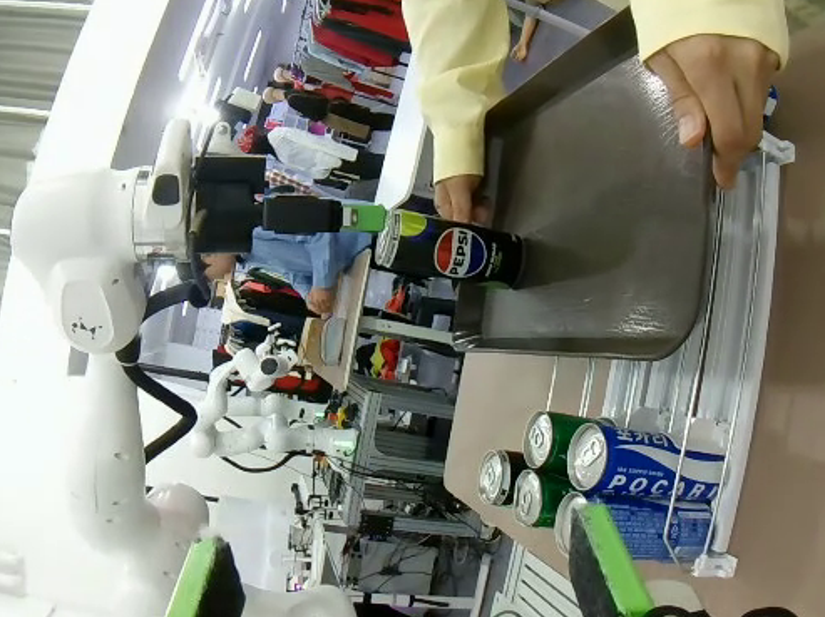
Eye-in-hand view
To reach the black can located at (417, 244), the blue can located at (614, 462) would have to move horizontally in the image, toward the left.
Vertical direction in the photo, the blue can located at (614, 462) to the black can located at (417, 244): up.
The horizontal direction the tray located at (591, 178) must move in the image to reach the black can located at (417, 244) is left.
